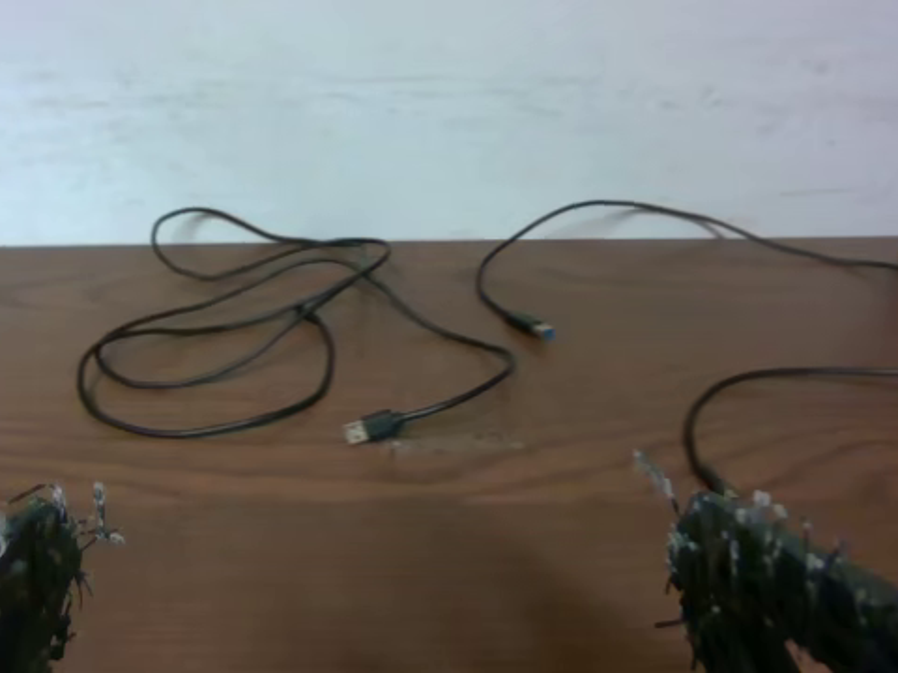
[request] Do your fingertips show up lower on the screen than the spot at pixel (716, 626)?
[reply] No.
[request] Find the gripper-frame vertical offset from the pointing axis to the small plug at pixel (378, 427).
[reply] Move 12.5 centimeters down.
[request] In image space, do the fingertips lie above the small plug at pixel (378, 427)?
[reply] No.
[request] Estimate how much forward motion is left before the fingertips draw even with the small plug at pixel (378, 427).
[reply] Looks like 22.8 centimeters.
